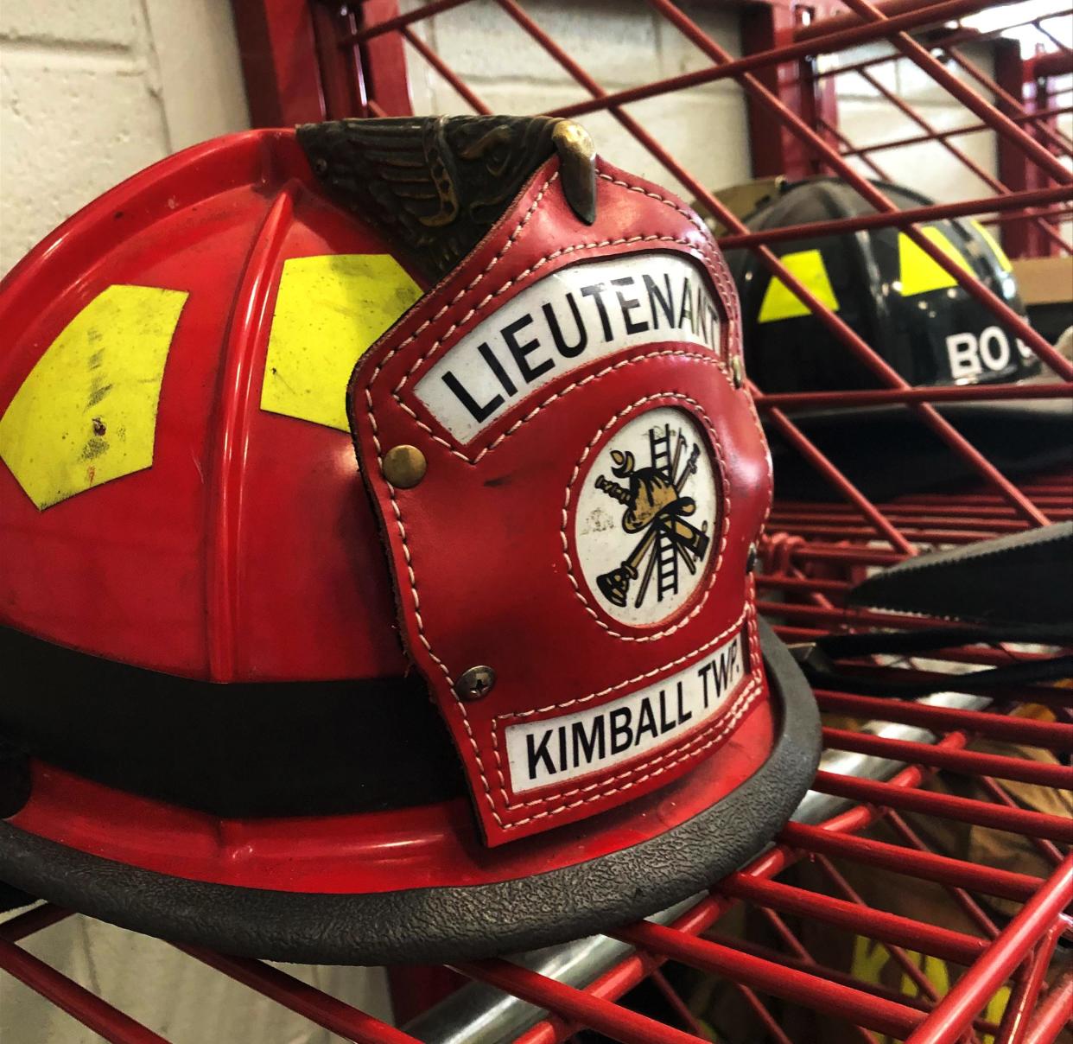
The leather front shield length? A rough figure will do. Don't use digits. six inches
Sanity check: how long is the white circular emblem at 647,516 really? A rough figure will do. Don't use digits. two inches
